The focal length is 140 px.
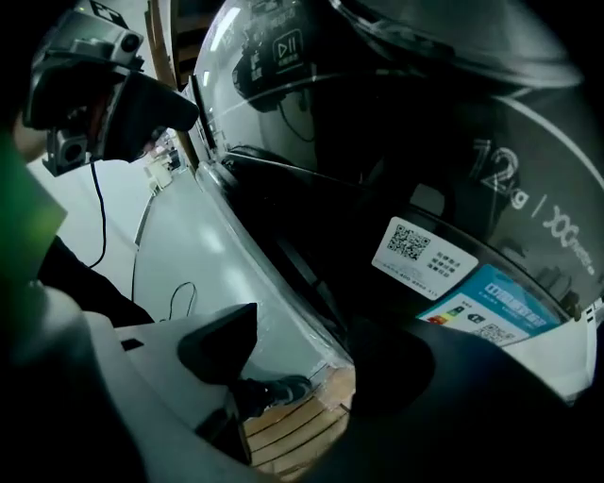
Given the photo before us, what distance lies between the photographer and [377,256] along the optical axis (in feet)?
0.258
